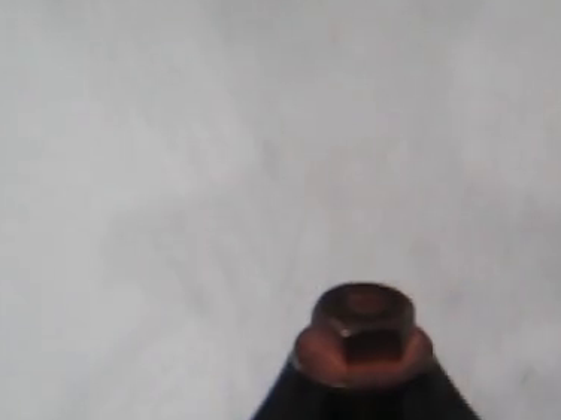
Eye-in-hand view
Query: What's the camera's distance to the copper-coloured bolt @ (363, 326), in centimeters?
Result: It's 9.3 centimeters away.
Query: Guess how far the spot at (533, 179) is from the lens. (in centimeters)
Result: Its depth is about 21.5 centimeters.
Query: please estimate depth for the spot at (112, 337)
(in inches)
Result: Depth: 9.5 inches.
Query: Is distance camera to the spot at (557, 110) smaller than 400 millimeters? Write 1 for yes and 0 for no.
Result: 1
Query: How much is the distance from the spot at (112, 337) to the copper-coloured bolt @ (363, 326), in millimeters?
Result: The distance is about 163 millimeters.
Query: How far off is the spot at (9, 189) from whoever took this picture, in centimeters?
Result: 25.4 centimeters, roughly.
